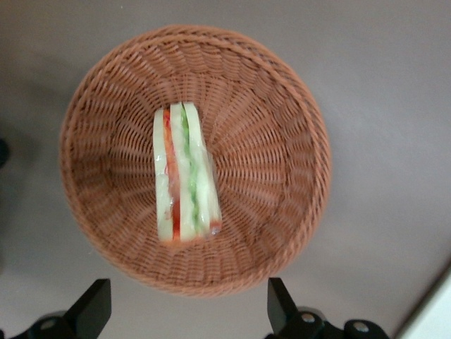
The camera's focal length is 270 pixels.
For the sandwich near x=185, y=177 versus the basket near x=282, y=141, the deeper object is the basket.
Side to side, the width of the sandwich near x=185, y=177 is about 6 centimetres.
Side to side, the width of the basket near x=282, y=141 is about 28 centimetres.
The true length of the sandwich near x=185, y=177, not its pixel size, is 15 centimetres.
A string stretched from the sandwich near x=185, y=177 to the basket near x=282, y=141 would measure 12 centimetres.
